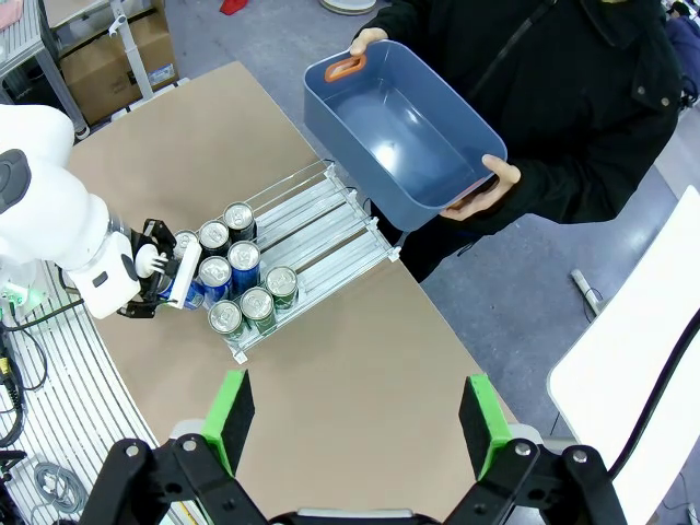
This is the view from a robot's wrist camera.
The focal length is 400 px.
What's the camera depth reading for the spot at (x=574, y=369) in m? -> 0.790
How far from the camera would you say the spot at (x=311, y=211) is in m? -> 0.804
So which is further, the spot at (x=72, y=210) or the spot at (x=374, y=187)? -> spot at (x=374, y=187)
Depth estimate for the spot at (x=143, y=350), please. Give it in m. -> 0.674
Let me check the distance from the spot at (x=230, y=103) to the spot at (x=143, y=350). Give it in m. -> 0.605
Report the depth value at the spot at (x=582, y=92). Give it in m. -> 0.472
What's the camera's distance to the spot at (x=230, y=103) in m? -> 0.872
